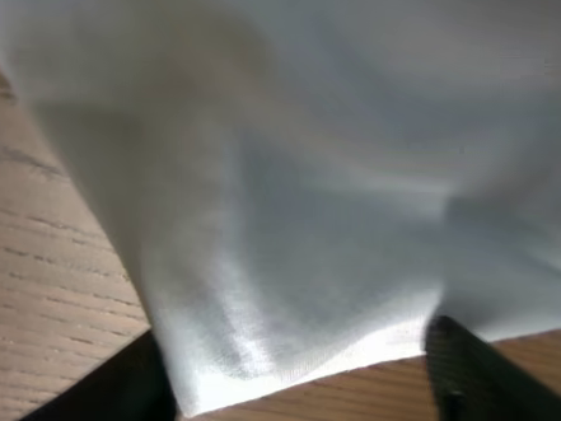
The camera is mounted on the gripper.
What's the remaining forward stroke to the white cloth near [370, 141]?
1.1 centimeters
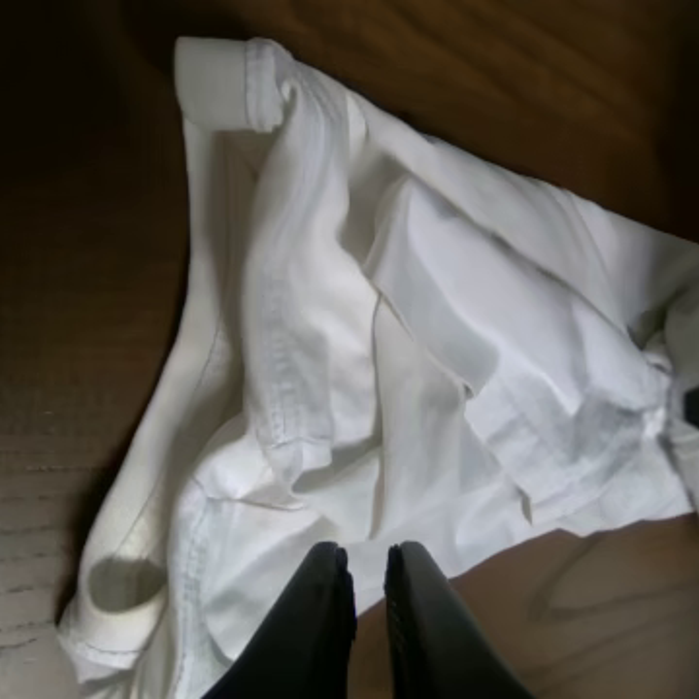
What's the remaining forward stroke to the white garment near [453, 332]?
10.8 centimeters
